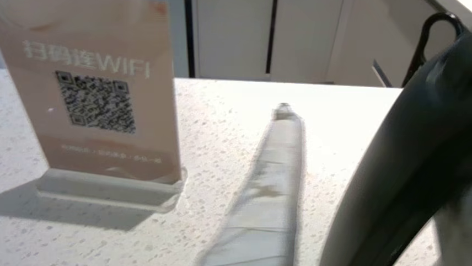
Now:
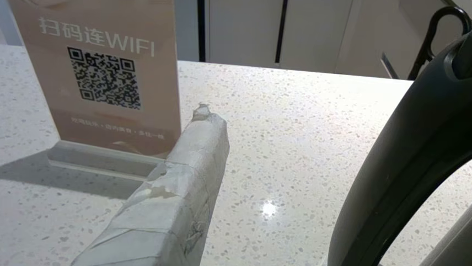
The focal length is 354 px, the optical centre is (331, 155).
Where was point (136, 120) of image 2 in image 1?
[131, 144]
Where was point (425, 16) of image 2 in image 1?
[416, 23]
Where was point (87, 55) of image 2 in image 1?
[77, 78]
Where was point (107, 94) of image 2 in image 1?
[100, 118]
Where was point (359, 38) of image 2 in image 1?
[349, 46]
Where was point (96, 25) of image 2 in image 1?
[86, 46]
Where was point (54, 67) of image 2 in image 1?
[41, 92]
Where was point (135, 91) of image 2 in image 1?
[130, 114]
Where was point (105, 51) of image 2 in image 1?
[96, 74]
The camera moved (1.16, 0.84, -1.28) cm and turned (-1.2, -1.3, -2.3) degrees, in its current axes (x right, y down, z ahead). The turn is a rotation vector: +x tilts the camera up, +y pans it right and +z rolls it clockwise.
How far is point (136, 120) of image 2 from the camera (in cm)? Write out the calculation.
Same point in image 1: (131, 144)
Lens distortion: small
Corrected for the turn = (131, 144) rotated by (1.2, 1.3, 2.3) degrees = (142, 129)
Disparity in y = 129 - 120 = 9 px, too small to triangulate
Estimated depth: about 27.7 cm
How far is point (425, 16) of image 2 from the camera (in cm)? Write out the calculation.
Same point in image 1: (416, 23)
Lens distortion: small
Corrected for the turn = (416, 23) rotated by (1.2, 1.3, 2.3) degrees = (431, 17)
Disparity in x = 431 - 425 = 6 px, too small to triangulate
Estimated depth: about 111.2 cm
